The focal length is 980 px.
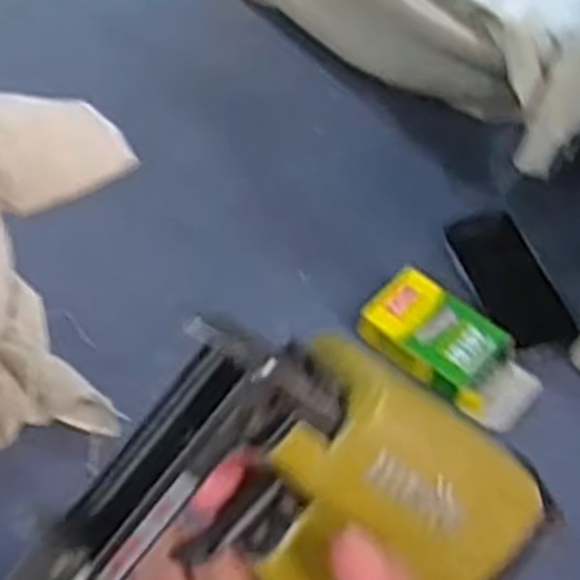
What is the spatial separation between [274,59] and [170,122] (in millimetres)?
157

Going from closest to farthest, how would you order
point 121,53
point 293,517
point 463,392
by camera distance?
point 293,517, point 463,392, point 121,53

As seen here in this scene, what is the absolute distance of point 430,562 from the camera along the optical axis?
0.291 metres

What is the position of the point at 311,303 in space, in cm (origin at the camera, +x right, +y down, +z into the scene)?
(2.0, 1.3, 96.0)

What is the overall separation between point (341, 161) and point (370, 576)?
78.2 centimetres

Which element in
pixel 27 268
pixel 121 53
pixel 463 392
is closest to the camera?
pixel 463 392

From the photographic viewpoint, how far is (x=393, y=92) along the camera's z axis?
1.143 meters

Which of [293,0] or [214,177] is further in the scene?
[293,0]

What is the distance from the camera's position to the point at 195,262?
3.212 ft

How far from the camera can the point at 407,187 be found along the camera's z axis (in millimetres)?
1005

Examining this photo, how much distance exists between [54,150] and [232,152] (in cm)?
41.1

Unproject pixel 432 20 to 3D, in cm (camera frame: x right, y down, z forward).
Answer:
(14.5, -27.7, 100.7)

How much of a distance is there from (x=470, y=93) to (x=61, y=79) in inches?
18.04

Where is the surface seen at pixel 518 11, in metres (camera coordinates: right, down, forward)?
(0.226, -0.278, 0.980)

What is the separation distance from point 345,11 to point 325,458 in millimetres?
942

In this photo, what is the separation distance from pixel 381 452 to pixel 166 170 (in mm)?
767

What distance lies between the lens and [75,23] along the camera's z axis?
3.787ft

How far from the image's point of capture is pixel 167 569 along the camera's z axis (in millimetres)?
276

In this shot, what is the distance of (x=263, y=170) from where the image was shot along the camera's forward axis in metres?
1.003

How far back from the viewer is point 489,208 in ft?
3.311

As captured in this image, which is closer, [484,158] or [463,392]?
[463,392]

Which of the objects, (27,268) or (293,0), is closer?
(27,268)

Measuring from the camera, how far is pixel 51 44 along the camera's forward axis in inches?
44.20
